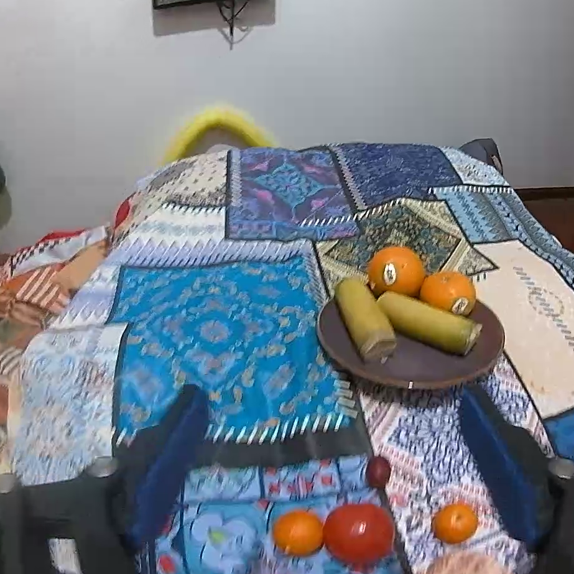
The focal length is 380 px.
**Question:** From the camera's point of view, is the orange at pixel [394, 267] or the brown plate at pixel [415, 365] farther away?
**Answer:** the orange

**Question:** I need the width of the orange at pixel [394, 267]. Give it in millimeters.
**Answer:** 63mm

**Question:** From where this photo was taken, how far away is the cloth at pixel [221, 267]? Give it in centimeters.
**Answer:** 47.7cm

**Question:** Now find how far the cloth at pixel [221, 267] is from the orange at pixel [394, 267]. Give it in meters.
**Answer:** 0.219m

